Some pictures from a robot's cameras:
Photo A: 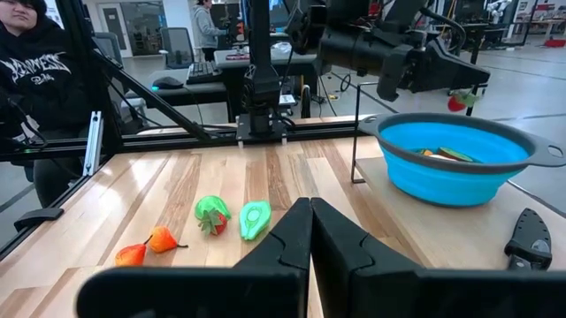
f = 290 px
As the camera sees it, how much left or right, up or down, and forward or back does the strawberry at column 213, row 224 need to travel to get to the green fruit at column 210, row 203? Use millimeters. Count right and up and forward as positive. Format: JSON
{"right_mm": -15, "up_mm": 25, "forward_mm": 43}
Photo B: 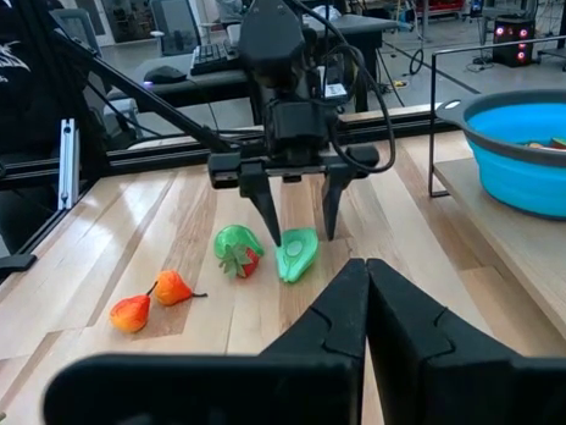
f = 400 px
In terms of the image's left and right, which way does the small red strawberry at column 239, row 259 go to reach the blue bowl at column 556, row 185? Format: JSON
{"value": "right"}
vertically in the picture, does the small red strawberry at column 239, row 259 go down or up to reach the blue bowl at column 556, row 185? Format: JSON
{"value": "up"}
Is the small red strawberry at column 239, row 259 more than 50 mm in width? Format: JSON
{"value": false}
